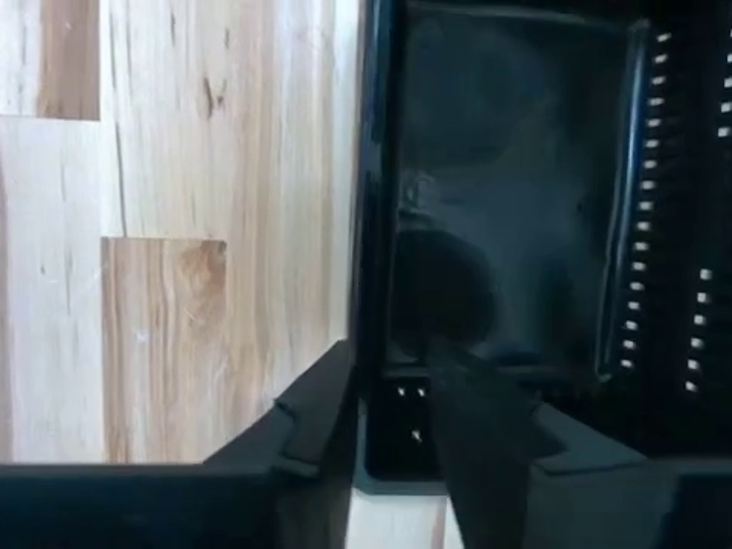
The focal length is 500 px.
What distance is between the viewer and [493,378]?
85 millimetres

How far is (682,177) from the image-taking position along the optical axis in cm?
15.8

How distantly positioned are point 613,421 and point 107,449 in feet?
0.60

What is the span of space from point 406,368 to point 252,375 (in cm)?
5.9

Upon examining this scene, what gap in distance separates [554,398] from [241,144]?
14.5 cm

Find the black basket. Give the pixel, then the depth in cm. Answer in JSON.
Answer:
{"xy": [548, 229], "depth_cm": 18.0}

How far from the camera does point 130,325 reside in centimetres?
17.8

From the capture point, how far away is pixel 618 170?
180mm

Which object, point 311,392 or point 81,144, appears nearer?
point 311,392

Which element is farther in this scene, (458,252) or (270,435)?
(458,252)

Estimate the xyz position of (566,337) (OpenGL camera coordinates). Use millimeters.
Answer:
(74, -23, -183)

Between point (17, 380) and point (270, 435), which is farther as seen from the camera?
point (17, 380)

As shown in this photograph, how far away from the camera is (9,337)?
0.17 metres

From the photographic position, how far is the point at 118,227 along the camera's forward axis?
174 mm

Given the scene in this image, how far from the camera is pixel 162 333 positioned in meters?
0.18

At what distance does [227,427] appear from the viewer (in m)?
0.19

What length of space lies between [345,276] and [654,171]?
11.3 cm

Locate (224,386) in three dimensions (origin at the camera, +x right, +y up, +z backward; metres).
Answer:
(-0.053, -0.043, -0.185)
